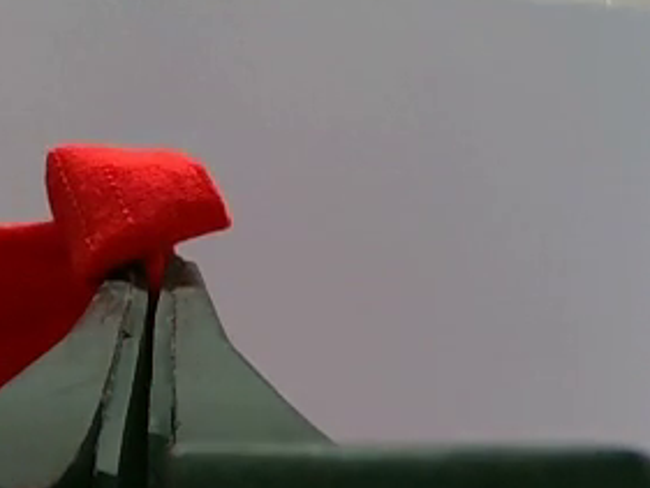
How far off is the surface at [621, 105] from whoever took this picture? ~658 millimeters
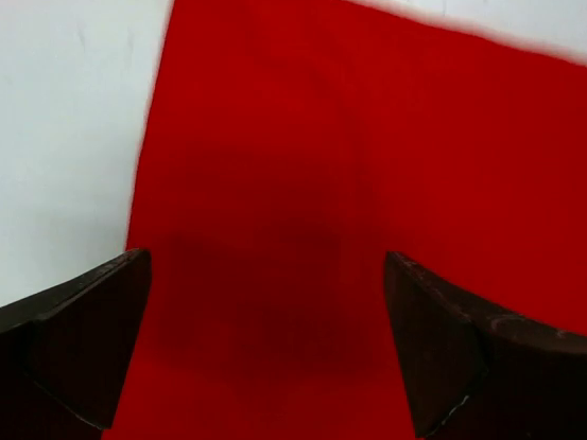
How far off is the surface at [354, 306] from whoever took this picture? ~214 millimeters
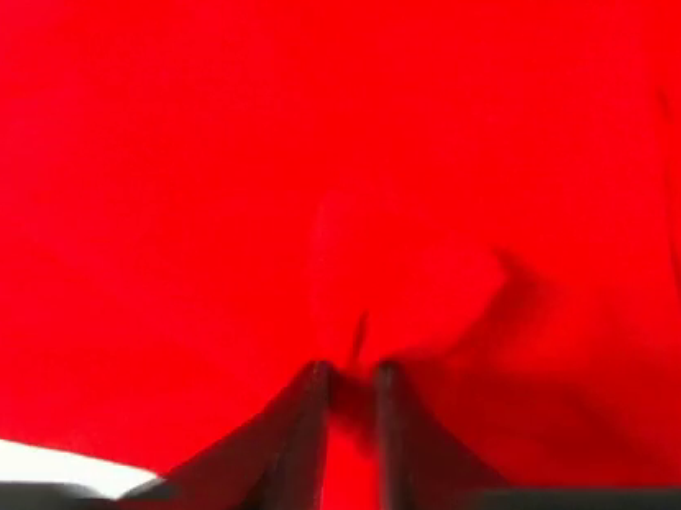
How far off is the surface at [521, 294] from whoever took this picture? ~177 millimeters
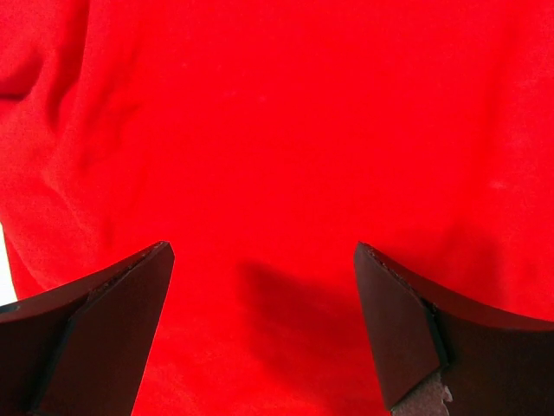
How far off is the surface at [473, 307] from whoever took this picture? ~81 millimeters
